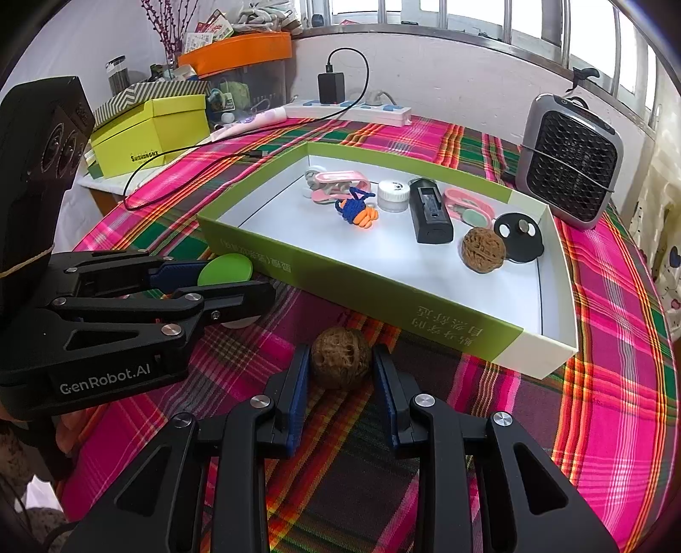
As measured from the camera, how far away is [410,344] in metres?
0.13

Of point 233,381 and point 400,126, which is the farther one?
point 400,126

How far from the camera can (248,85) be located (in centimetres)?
43.5

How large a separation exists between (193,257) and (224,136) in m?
0.32

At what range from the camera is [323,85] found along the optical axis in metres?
0.39

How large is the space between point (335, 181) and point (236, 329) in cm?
13.4

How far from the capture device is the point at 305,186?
0.24 m

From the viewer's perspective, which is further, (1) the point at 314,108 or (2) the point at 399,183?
(1) the point at 314,108

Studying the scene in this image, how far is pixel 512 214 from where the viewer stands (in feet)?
0.54

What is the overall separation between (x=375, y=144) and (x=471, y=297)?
258 mm

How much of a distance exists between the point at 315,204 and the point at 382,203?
0.06m

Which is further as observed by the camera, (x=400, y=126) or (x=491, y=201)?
(x=400, y=126)

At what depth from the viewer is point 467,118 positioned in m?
0.44

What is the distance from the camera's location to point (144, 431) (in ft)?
0.32

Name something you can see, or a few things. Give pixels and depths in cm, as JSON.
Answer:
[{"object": "yellow box", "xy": [149, 132], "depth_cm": 30.1}, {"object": "walnut", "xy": [484, 248], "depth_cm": 14.5}, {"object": "green-rimmed white box", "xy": [383, 294], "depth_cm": 12.2}]

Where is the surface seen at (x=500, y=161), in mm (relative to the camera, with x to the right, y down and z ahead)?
(237, -181, 299)

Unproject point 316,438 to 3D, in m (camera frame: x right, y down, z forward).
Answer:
(-0.010, 0.069, 0.104)

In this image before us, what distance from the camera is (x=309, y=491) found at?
8.7 cm
